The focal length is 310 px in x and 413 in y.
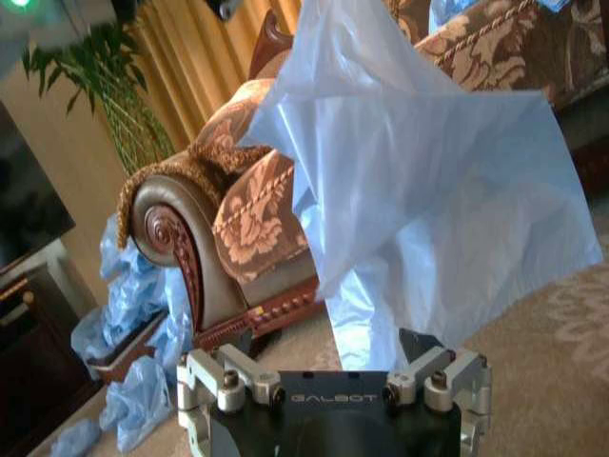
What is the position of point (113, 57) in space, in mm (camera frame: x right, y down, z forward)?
(-1148, -787, 1823)

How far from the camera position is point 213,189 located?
3.293 ft

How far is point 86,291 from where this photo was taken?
2053mm

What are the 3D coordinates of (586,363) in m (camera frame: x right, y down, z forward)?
(0.488, 0.168, 0.537)

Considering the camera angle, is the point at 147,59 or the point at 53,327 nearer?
the point at 53,327

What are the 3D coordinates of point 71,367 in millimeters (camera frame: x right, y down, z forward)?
(-1419, 603, 1851)

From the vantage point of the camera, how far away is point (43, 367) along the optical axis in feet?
5.716

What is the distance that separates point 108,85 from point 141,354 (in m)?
1.189

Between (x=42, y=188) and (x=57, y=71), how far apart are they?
549 mm

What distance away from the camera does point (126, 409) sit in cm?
121.2

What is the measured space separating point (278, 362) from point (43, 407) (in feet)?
5.182

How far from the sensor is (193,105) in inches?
102.57

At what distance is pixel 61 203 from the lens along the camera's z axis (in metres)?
1.957

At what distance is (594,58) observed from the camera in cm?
58.2

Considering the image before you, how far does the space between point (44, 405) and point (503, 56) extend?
2.382 metres

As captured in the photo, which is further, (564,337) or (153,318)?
(153,318)

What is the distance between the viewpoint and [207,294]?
105.6 centimetres

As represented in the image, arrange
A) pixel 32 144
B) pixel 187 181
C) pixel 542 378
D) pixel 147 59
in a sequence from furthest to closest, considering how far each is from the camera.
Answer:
pixel 147 59 > pixel 32 144 > pixel 187 181 > pixel 542 378

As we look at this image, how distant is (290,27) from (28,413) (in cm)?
238.4

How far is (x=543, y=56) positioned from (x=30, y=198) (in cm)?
246.4

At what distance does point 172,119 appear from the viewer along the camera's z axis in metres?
2.663

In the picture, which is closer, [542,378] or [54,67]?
[542,378]

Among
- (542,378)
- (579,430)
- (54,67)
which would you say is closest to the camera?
(579,430)
